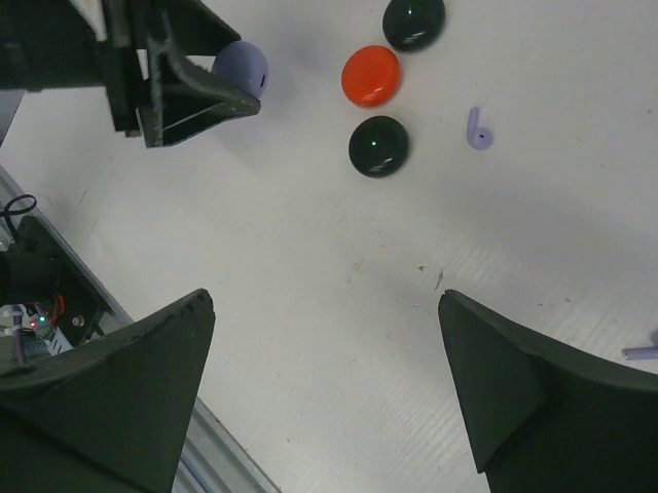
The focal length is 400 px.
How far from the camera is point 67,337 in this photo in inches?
18.74

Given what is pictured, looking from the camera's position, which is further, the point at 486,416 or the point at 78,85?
the point at 78,85

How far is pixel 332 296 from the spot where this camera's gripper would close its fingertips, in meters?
0.192

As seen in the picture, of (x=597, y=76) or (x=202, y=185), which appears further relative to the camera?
(x=202, y=185)

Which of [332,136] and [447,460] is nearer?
[447,460]

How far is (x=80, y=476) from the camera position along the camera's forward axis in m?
0.073

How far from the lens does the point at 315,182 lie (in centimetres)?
35.3

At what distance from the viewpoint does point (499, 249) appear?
0.943 ft

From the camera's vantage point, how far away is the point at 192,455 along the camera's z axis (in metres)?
0.396

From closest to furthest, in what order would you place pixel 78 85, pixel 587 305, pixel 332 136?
pixel 78 85 → pixel 587 305 → pixel 332 136

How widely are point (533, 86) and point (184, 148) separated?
0.330m

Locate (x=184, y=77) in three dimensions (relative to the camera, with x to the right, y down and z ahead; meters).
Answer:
(-0.080, -0.094, 0.218)

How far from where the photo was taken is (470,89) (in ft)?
0.993

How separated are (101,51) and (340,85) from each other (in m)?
0.203

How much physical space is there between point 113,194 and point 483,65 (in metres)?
0.413

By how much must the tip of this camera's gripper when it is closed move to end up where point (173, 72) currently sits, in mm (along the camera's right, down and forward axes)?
(-83, -113, 64)

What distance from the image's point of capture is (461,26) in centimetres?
30.9

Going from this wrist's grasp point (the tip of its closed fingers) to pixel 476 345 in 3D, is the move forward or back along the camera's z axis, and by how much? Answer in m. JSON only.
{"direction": "back", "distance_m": 0.036}

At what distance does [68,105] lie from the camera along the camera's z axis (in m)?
0.515

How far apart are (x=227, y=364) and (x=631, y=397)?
0.366m

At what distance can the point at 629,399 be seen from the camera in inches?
2.19

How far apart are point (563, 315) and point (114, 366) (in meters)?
0.275

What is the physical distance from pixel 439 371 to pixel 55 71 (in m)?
0.306

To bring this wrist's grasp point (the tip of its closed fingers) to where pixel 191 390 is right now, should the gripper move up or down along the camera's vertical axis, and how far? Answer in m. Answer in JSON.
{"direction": "down", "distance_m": 0.027}

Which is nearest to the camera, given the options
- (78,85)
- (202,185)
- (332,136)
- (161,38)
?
(161,38)

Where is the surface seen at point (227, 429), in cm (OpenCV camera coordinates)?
(-9.7, 17.1, 37.6)

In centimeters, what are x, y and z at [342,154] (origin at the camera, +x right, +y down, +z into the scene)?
(1.1, -8.2, 34.4)
